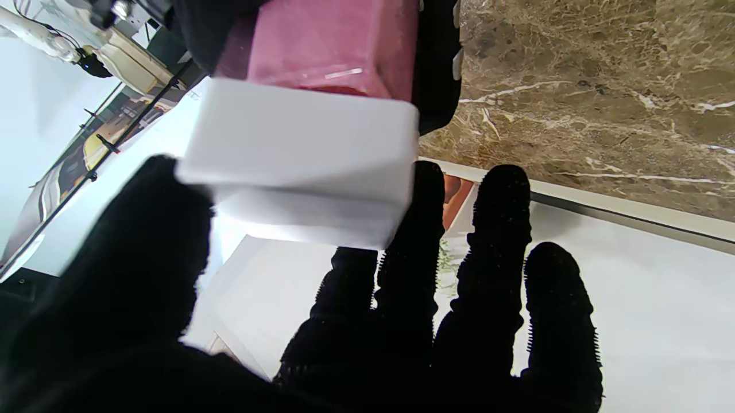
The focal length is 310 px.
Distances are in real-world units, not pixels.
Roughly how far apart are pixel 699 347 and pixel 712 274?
4.21 inches

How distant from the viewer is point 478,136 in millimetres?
515

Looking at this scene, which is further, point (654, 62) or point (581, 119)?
point (581, 119)

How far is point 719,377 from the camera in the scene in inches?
14.95

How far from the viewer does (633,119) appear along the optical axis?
1.089 feet

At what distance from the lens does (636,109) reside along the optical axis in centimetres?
32.0

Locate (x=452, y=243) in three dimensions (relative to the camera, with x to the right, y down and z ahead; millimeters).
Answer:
(173, 68, 676)

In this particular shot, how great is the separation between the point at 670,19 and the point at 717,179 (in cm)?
21.3

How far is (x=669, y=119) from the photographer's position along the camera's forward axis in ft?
1.01

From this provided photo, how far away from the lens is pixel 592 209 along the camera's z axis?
1.732 ft

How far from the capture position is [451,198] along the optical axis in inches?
27.83

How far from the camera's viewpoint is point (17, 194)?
2.36m

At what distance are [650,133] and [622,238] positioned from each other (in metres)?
0.24

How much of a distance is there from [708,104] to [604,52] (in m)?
0.10

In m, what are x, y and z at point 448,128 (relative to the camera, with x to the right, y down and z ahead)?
(0.132, -0.144, 0.543)

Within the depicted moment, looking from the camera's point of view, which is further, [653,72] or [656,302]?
[656,302]

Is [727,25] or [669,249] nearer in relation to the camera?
[727,25]

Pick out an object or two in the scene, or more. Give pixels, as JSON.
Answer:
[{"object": "lid", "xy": [305, 160]}]
